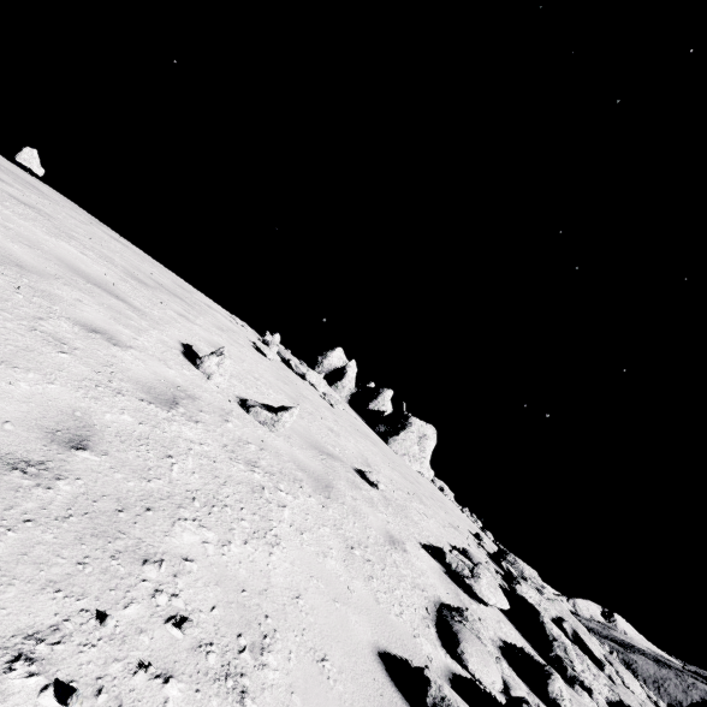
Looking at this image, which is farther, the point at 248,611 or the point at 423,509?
the point at 423,509

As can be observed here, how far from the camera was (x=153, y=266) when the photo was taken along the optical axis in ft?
38.8

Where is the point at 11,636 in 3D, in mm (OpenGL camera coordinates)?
(-1052, -873, -1143)

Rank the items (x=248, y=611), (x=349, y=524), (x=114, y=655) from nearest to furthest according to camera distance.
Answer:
(x=114, y=655)
(x=248, y=611)
(x=349, y=524)

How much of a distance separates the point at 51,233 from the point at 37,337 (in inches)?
177

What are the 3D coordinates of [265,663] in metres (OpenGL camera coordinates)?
(-0.41, -1.43, -1.73)

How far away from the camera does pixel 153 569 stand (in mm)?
1753

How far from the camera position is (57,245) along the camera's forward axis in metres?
5.80

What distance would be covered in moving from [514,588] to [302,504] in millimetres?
4687

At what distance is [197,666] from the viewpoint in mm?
1484

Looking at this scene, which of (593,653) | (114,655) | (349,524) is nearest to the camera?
(114,655)

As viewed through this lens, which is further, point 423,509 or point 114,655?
point 423,509

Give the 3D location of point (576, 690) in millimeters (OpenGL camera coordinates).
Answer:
(2411, -3665, -4100)

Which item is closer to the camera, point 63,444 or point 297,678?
point 297,678

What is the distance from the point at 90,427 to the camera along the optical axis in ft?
7.84

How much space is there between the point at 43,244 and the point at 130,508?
5151 mm

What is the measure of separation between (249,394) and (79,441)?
407cm

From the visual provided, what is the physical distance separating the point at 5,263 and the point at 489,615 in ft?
22.9

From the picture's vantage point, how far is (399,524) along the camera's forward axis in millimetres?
5848

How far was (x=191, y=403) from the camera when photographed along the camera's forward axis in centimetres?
404

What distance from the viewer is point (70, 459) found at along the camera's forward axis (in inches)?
78.9

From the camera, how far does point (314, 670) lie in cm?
191

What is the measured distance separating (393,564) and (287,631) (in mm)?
2344
